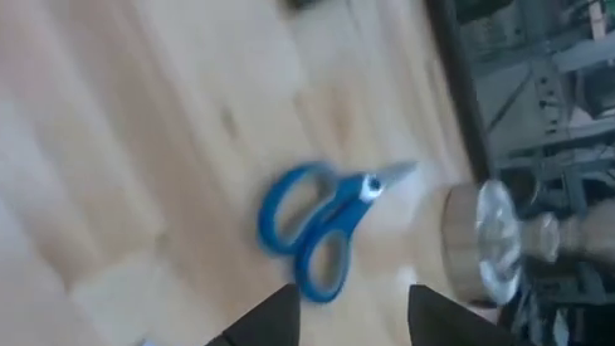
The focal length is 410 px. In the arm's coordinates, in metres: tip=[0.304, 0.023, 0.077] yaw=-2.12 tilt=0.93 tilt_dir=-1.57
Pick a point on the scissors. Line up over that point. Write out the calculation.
Scissors: pixel (325, 227)
Spot straight below the gripper: (174, 283)
Offset right in the image ≈ 0.087 m
Offset up in the image ≈ 0.029 m
Image right, in the arm's axes = (cos(yaw), sin(yaw)) = (cos(-2.12), sin(-2.12)) = (-0.522, -0.853)
Image up, in the arm's axes = (-sin(yaw), cos(yaw)) = (0.853, -0.522)
Move = offset right × image right + offset up × image up = 0.087 × (-0.522, -0.853) + 0.029 × (0.853, -0.522) = (-0.021, -0.089) m
Goal = tip + move = (0.304, 0.023) + (-0.021, -0.089) = (0.283, -0.066) m
Length of the move = √((-0.021)² + (-0.089)²) = 0.091 m
Lined up already (within 0.02 m)? 0.091 ≥ 0.02, so no
